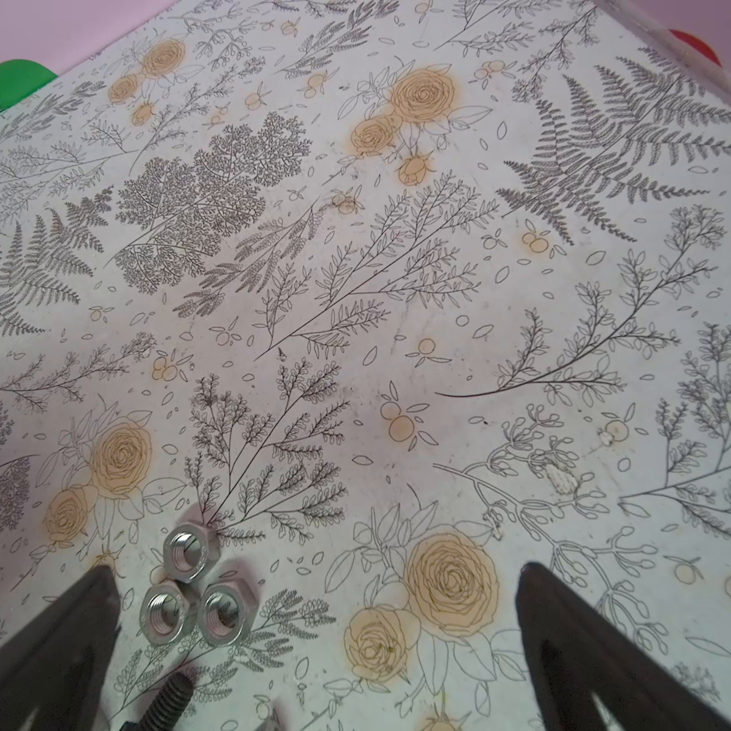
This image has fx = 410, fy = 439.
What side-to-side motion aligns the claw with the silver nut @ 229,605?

4.3 centimeters left

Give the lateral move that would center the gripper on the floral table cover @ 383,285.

3.6 centimeters right

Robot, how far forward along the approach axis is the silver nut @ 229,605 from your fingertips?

6.3 centimeters

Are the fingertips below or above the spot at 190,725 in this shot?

above

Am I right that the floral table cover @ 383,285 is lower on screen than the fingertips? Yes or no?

no

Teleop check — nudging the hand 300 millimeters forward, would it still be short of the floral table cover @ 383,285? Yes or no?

no

